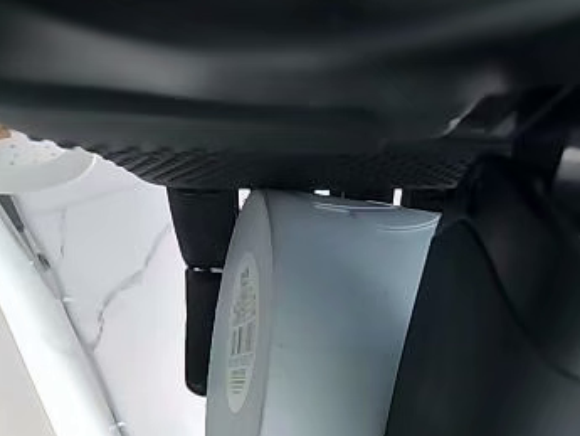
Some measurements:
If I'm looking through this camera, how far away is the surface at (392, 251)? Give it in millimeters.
94 mm
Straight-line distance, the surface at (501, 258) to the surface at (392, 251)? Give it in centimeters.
3 cm
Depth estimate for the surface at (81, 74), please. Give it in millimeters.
59 mm
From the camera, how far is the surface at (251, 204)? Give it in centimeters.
11 cm
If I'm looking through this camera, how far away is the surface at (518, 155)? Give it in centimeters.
6 cm
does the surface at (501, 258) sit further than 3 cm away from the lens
yes
